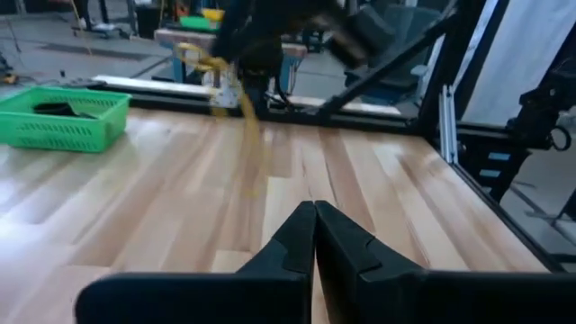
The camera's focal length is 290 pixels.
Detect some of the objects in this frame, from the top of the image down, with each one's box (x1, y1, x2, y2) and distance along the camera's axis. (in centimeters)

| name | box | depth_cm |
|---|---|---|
| black office chair | [345, 1, 441, 104] | 248.2 |
| green plastic basket | [0, 87, 130, 152] | 38.3 |
| black object | [33, 103, 95, 119] | 43.2 |
| black object | [459, 141, 531, 202] | 63.3 |

